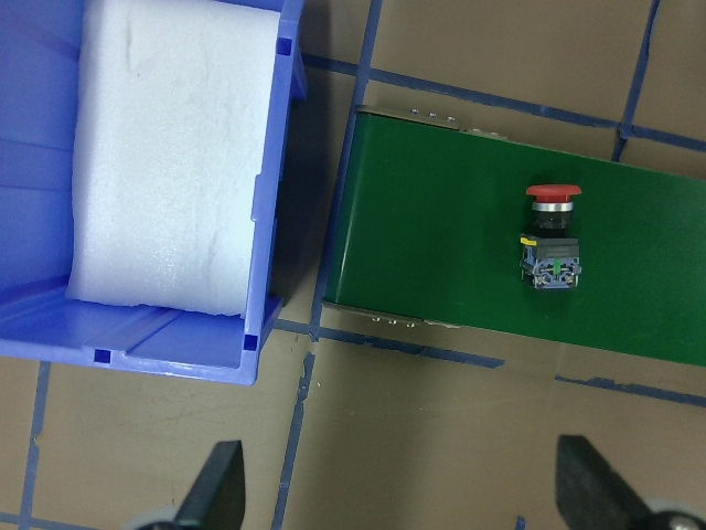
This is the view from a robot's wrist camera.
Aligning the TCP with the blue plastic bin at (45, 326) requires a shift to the left.
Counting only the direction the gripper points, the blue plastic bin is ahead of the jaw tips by 208 mm.
